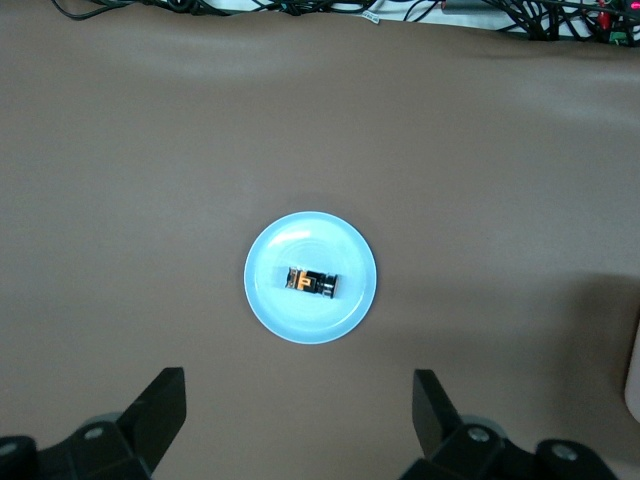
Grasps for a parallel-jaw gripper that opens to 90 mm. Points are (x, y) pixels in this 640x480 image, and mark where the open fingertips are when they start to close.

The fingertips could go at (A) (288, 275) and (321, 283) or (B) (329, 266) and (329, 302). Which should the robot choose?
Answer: B

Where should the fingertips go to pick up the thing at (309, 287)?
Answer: [[296, 259], [331, 305]]

